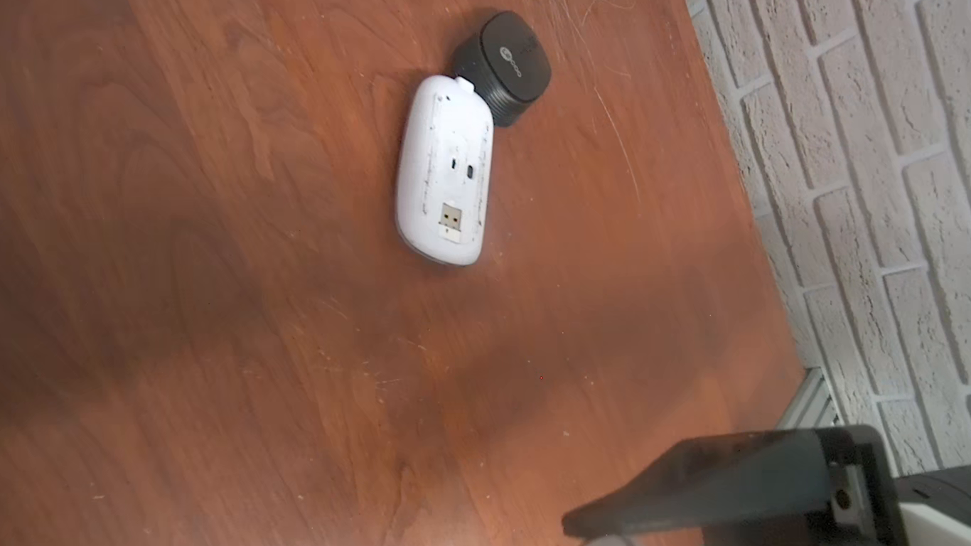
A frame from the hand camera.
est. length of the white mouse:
11.1 centimeters.
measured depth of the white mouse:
28.2 centimeters.
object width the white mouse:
5.4 centimeters.
